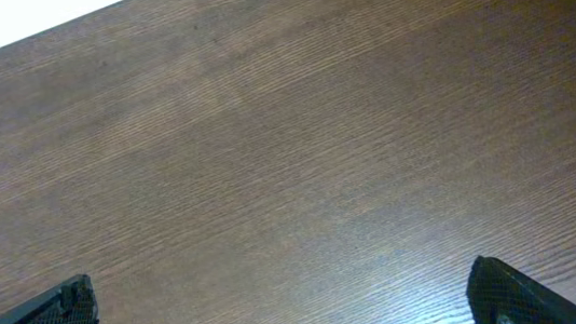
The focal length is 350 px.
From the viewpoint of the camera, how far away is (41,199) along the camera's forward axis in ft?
1.000

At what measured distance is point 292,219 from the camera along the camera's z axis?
322 mm

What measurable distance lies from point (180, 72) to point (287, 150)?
5.07 inches

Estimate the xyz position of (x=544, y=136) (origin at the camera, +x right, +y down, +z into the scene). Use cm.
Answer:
(24.9, -2.5, 35.6)

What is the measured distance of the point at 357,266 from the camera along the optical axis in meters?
0.320

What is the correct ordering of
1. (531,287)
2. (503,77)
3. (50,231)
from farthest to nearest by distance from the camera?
(503,77) → (50,231) → (531,287)

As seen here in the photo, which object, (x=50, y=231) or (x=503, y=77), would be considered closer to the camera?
(x=50, y=231)

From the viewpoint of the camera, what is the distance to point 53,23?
329 millimetres

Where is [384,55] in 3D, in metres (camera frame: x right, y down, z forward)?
(0.096, -0.106, 0.356)

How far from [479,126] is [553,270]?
14.7 centimetres

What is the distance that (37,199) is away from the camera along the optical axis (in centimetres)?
30.4

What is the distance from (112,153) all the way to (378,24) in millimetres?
290

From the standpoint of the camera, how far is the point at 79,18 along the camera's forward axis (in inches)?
13.21

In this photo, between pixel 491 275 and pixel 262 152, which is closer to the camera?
pixel 491 275

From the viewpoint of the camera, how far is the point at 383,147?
34.0 centimetres

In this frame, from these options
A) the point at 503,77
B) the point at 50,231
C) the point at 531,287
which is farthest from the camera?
the point at 503,77

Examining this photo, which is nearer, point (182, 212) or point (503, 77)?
point (182, 212)

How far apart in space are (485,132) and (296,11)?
0.726ft

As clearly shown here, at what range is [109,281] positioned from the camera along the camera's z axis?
0.299 meters

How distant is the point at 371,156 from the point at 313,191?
0.066m

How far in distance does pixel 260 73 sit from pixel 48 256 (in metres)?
0.258

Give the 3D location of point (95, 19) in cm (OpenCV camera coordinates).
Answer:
(-19.2, -14.2, 33.7)

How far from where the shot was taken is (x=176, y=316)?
0.299 m
